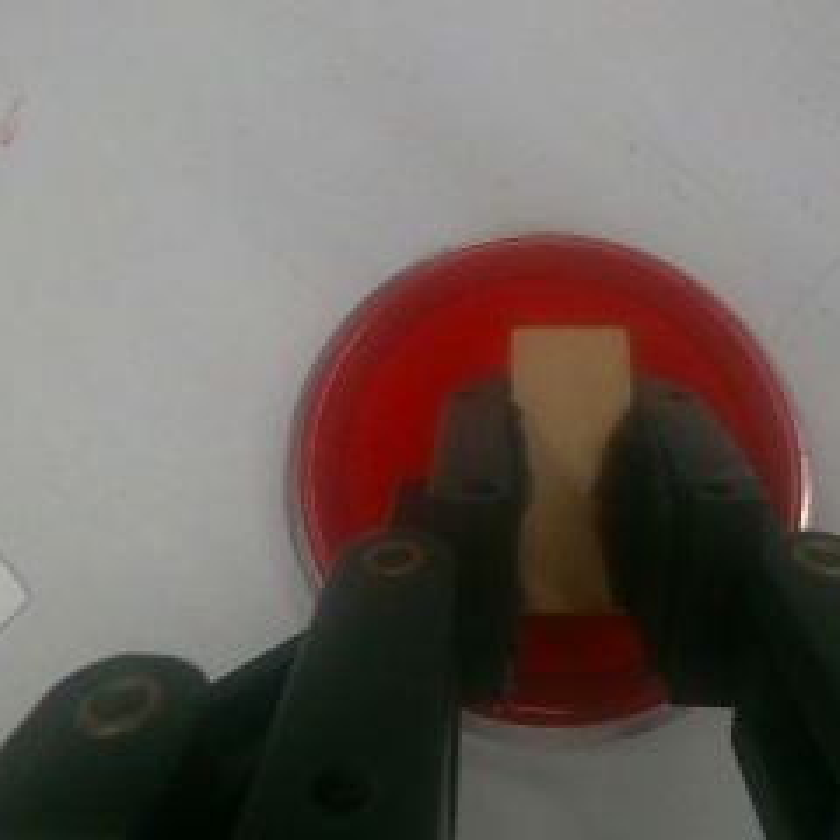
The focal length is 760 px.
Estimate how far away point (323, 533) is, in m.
0.11
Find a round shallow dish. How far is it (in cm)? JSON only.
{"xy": [376, 404], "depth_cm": 11.8}
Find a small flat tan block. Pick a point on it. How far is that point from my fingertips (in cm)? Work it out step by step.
Where the fingertips would meet: at (562, 463), depth ~ 11.2 cm
Small flat tan block: at (568, 460), depth ~ 9.3 cm
Forward = object depth - fingertip depth = 9.3 - 11.2 = -1.9 cm
Right of the fingertips ~ -0.1 cm
Down from the fingertips ~ -0.2 cm
Distance = sqrt(forward**2 + right**2 + down**2) = sqrt((-1.9)**2 + (-0.1)**2 + (-0.2)**2) = 1.9 cm
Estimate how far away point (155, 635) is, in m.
0.12
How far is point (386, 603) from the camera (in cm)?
6.5
